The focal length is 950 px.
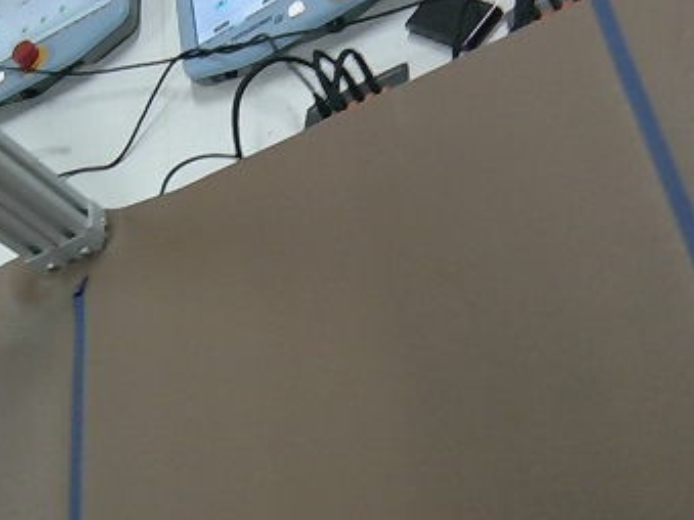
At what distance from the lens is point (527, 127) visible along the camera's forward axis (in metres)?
0.553

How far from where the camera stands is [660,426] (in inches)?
17.51

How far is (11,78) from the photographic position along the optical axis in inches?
41.23

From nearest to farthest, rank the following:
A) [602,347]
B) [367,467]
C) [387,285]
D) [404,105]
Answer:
[602,347], [367,467], [387,285], [404,105]

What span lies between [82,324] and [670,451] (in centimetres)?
43.0

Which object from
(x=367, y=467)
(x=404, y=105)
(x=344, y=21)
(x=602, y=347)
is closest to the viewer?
(x=602, y=347)

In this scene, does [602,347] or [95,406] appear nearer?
[602,347]

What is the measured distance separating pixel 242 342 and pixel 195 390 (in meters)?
0.045

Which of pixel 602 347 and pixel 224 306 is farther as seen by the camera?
pixel 224 306

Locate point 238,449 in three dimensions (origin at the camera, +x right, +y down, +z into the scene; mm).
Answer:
(-66, 116, 569)

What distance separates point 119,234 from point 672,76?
0.400 metres

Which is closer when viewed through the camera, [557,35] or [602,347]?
[602,347]

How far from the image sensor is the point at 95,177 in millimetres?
938

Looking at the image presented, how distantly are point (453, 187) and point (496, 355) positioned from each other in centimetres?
11.1

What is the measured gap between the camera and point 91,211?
2.271ft

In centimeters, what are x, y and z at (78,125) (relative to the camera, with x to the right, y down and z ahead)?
(-28.4, -14.2, 99.0)

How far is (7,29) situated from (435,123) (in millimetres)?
707

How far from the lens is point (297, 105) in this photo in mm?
819

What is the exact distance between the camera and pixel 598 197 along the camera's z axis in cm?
51.0

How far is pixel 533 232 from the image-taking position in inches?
20.58

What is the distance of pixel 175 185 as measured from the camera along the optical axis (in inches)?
34.17

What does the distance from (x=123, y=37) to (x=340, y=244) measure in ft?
1.722

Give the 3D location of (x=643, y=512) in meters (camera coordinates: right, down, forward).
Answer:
(0.133, 0.114, 0.433)
